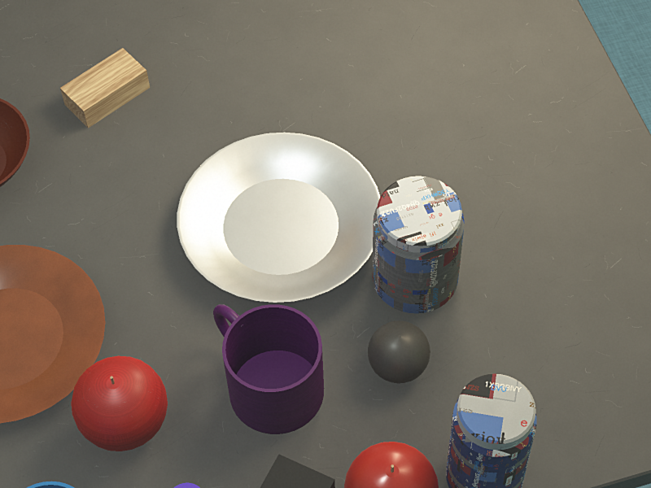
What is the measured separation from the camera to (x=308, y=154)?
142.7 cm

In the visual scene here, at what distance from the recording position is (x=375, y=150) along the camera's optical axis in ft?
4.751

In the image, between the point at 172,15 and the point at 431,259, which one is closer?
the point at 431,259

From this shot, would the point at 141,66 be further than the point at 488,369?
Yes

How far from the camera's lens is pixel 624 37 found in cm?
255.8

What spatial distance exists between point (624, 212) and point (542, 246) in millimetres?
93

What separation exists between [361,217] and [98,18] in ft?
1.303

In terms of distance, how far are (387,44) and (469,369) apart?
40.1 cm

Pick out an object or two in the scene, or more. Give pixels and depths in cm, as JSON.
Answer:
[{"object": "ball", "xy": [399, 351], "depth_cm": 125.9}, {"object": "mug", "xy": [272, 363], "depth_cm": 131.2}]

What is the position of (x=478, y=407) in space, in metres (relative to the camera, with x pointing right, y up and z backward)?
(0.122, -0.130, -1.136)

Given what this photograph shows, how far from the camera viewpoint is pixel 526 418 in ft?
3.705

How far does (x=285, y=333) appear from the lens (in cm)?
129.1

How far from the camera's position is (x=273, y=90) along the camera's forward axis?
1.494 meters

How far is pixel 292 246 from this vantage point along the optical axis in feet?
4.534

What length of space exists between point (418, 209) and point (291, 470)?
25.6 centimetres

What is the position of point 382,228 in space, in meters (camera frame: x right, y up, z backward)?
(0.050, 0.014, -1.258)

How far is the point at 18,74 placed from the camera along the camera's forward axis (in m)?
1.513

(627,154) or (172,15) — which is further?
(172,15)
